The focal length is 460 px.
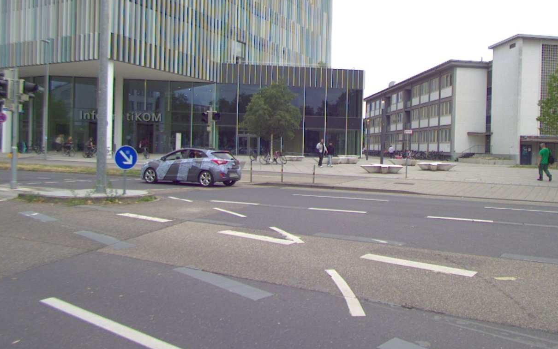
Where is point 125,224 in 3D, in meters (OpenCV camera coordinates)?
(-2.67, 0.83, 8.34)

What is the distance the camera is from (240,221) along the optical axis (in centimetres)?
881

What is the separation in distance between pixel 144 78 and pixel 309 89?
18.1 m

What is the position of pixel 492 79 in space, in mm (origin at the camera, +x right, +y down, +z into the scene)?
(26520, -11350, 54586)

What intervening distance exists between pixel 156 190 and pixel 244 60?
42802 mm

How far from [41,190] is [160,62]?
3220 cm

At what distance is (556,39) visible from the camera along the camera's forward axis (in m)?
44.8

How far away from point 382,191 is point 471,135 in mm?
39338

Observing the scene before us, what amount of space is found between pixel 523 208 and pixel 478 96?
43760mm

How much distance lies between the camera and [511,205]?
42.2ft

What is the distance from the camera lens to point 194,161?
17857 millimetres

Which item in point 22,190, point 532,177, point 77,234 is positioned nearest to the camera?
point 77,234

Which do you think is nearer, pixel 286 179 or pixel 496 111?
pixel 286 179

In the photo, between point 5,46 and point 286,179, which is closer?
point 286,179

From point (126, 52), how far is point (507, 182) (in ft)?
108

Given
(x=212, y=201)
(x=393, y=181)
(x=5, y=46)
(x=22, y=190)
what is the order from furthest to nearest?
(x=5, y=46) > (x=393, y=181) > (x=22, y=190) > (x=212, y=201)

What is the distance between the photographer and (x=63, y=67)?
44722mm

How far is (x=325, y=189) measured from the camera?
17796 millimetres

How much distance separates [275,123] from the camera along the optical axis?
102 ft

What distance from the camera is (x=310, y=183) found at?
18.9m

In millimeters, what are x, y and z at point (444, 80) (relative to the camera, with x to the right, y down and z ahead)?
(20505, -11165, 54854)

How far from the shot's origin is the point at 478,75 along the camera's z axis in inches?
2015

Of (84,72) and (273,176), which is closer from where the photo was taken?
(273,176)
